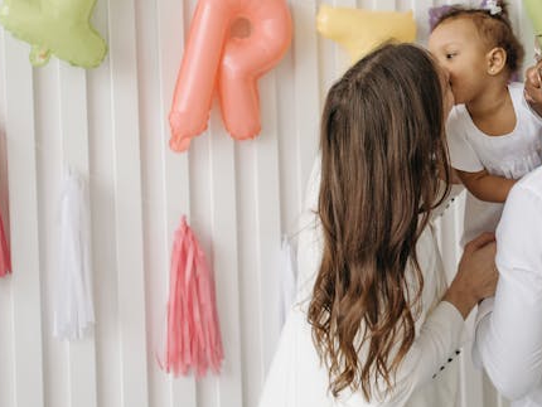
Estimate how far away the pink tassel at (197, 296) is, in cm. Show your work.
Opposite edges: (184, 216), (183, 376)
True span ≈ 34.0 cm
Span in pixels = √((184 - 183)² + (376 - 216)²) = 160 px
Focal length ≈ 880 px
Depth = focal length × true span / span in pixels = 880 × 34.0 / 160 = 187.0 cm
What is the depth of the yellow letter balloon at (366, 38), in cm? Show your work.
Opposite edges: (316, 29), (417, 36)
True span ≈ 22.4 cm
Span in pixels = √((417 - 316)² + (36 - 29)²) = 101 px
Depth = focal length × true span / span in pixels = 880 × 22.4 / 101 = 195.2 cm
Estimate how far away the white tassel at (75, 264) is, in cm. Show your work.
Opposite edges: (73, 169), (73, 339)
True span ≈ 34.1 cm
Span in pixels = 339 - 169 = 170 px
Depth = focal length × true span / span in pixels = 880 × 34.1 / 170 = 176.5 cm
